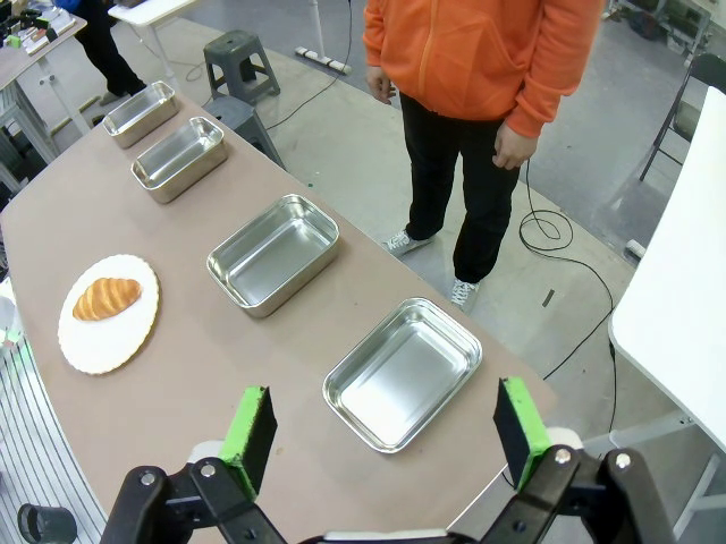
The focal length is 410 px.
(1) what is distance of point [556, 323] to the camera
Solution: 149.6 centimetres
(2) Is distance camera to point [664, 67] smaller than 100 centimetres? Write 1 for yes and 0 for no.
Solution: 0
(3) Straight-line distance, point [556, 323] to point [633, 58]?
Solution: 265.8 centimetres
